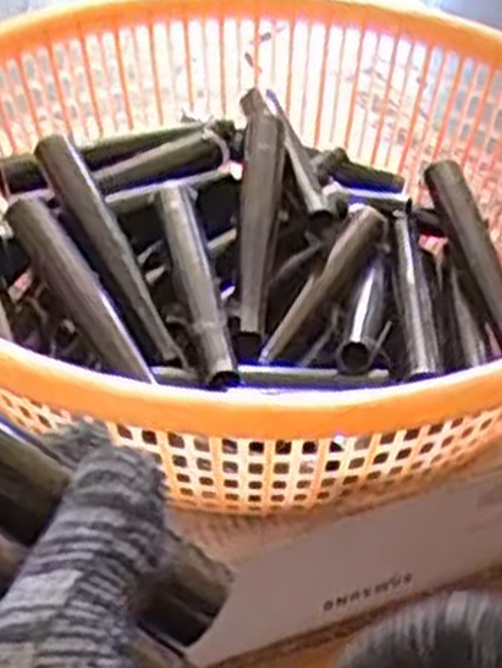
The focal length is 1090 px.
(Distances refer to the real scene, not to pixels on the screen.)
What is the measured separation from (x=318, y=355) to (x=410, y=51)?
8.93 inches

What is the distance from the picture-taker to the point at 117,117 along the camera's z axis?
722mm

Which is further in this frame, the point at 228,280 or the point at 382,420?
the point at 228,280

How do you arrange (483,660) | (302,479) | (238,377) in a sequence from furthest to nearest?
(238,377) > (302,479) > (483,660)

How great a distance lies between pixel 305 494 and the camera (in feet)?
1.574

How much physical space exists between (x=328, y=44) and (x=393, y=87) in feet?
0.164

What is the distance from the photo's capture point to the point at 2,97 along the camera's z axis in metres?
0.664

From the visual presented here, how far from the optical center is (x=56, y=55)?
2.256 feet

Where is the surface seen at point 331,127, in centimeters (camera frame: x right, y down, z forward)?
(5.5, -13.9, 76.4)

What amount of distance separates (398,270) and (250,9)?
20.2cm

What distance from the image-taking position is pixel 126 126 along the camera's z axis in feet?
2.371

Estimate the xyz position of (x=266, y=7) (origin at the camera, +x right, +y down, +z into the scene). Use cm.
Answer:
(1.0, -20.3, 71.9)

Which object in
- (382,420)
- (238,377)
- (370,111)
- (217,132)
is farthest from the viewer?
(370,111)

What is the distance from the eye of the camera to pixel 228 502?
0.490m

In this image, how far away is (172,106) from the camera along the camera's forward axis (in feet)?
2.402

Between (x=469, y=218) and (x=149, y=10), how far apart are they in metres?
0.238

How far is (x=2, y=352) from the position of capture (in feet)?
1.409

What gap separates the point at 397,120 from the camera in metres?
0.740

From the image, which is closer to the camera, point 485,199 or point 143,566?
point 143,566

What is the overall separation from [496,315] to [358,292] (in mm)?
82

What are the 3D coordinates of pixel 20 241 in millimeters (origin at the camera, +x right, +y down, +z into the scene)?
(-118, -47, 577)

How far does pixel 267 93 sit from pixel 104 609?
0.565 m
